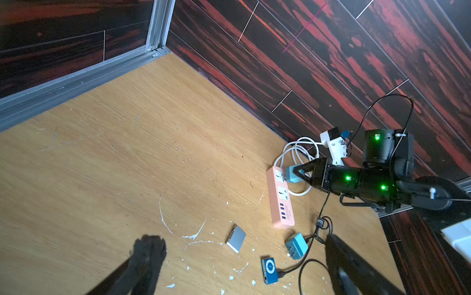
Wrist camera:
To be level with the pink power strip at (278, 195), the gripper must still advance 10.9 inches.
The TCP, moving up or down in the tool frame to center on the teal cube charger at (296, 245), needs to go 10.8 inches down.
To reach the pink power strip at (278, 195), the hand has to go right.
For the fingertips to be even with the teal cube charger at (296, 245), the arm must advance 7.4 inches.
